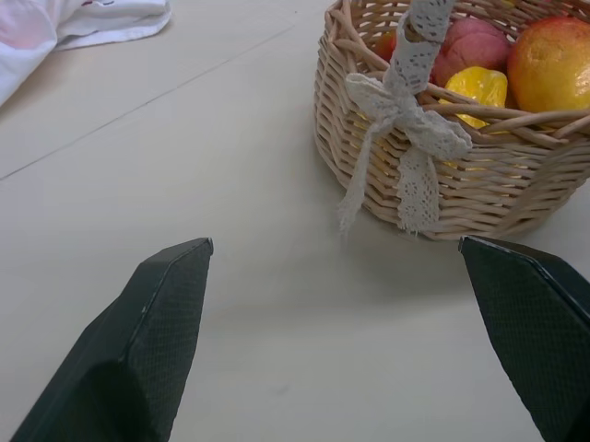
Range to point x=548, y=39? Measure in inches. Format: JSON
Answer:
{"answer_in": 9.6}
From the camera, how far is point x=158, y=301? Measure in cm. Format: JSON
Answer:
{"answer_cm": 6.5}
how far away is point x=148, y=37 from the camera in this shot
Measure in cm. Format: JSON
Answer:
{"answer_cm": 43.6}
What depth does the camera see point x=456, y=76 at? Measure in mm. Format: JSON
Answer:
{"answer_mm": 275}
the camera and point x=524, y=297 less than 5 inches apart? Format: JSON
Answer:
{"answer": true}
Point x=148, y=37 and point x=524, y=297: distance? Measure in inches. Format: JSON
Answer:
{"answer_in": 19.2}
